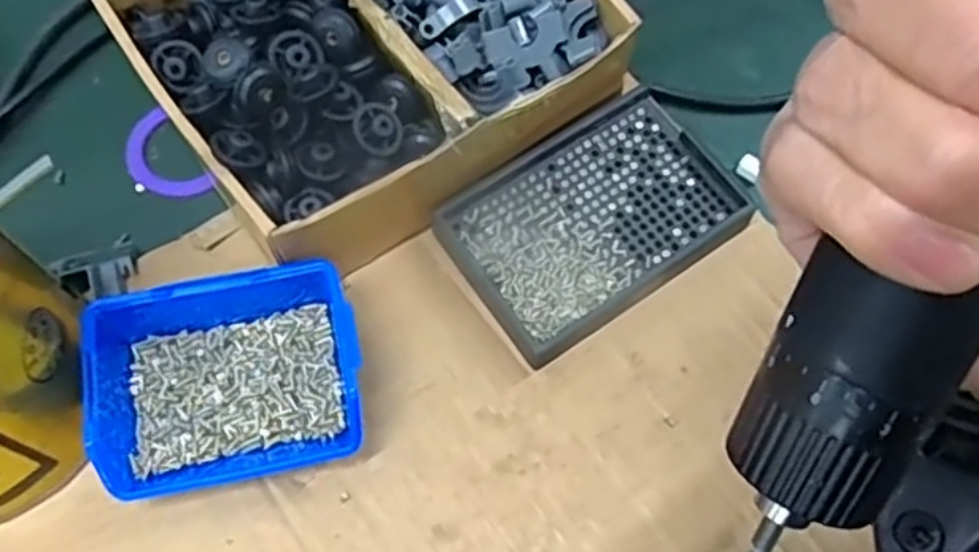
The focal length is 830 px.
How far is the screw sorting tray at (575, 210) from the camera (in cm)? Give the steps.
Edges: (476, 294), (698, 142)
Actual size: about 13.7 cm
Size in the image = sqrt((698 - 476)^2 + (294 - 142)^2) = 269 px
Distance from the camera = focal length * actual size / size in the image = 830 * 13.7 / 269 = 42.3 cm
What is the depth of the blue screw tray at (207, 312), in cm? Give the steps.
Edges: (83, 407), (361, 350)
Actual size: about 12.6 cm
Size in the image = sqrt((361 - 83)^2 + (407 - 350)^2) = 284 px
Distance from the camera = focal length * actual size / size in the image = 830 * 12.6 / 284 = 36.8 cm
